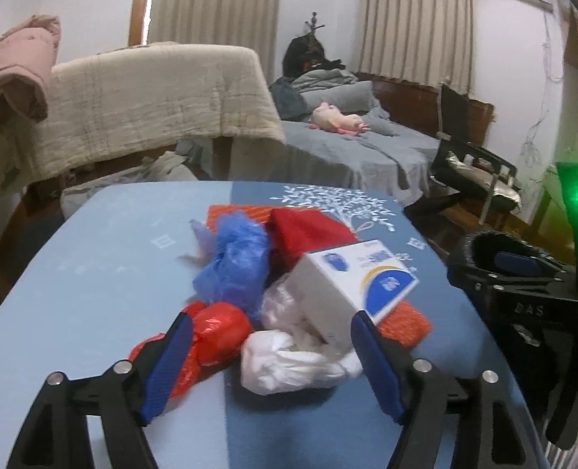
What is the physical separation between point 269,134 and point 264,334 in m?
0.602

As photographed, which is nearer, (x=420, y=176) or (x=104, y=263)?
(x=104, y=263)

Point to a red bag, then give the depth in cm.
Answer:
[212, 337], 14.4 cm

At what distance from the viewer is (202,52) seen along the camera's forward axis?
1.664ft

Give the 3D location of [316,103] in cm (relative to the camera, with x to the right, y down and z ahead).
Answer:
(19.5, -89.7, 159.1)

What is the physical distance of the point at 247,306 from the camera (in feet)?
0.616

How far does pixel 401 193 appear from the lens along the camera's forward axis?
3.852 feet

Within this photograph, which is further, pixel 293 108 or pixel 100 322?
pixel 293 108

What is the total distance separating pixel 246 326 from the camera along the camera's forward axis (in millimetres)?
166

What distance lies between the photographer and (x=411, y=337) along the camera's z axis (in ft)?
0.610

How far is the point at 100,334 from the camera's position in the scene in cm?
16.5

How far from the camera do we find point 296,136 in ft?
3.632

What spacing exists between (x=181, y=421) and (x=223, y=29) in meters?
2.953

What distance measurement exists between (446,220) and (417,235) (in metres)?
1.617

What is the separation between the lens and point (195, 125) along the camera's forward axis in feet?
1.978

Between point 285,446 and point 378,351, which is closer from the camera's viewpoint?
point 378,351

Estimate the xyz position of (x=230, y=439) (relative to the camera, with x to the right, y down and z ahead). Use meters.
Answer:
(-0.035, 0.129, 0.121)

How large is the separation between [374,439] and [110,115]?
0.716 meters

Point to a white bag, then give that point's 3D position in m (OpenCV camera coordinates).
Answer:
(292,358), at (0.003, 0.071, 0.136)
